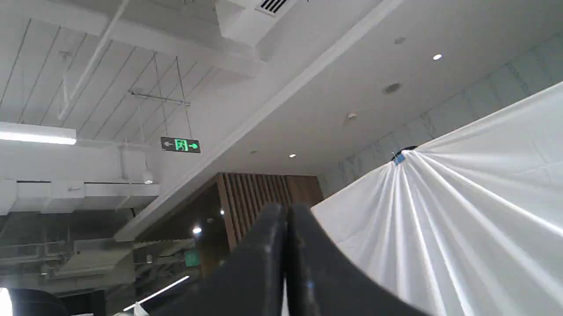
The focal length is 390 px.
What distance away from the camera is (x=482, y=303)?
1.09m

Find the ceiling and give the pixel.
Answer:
(351,87)

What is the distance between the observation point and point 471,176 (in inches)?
49.42

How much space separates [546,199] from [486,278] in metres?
0.27

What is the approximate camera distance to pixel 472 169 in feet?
4.14

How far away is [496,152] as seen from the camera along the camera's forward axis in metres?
1.23

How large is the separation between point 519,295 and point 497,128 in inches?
20.00

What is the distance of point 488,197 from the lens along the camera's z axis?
1170mm

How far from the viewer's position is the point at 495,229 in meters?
1.13

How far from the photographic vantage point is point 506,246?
108.8 centimetres

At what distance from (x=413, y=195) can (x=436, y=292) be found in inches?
12.53

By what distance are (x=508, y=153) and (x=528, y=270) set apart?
1.148 feet

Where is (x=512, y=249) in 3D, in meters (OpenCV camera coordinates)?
(0.625, 0.276, 1.077)

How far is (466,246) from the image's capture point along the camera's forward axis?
1.18 m

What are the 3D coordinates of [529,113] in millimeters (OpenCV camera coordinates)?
(747, -105, 1197)
